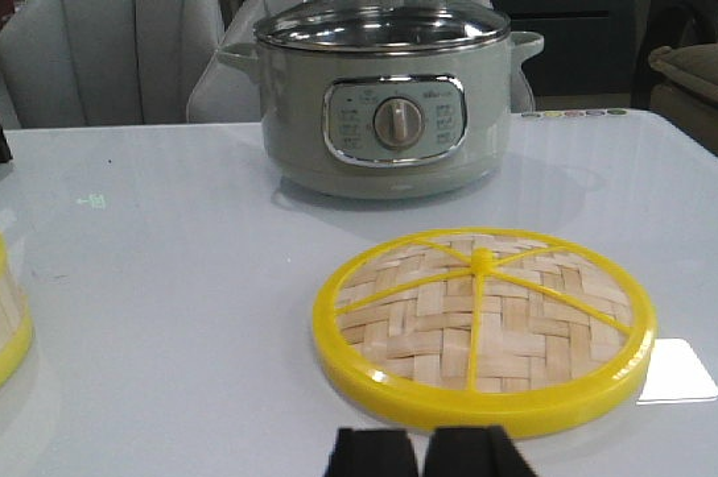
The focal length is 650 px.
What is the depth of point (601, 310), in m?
0.401
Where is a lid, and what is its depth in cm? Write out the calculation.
Location: (516, 330)
Opposite edges: (312, 316), (650, 345)
Span in the image = sqrt((650 - 312)^2 + (345 - 316)^2) = 339 px
Actual span: about 20.7 cm
Depth = focal length * actual span / span in the image = 650 * 20.7 / 339 = 39.7 cm
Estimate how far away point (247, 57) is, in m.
0.598
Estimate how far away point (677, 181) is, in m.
0.653
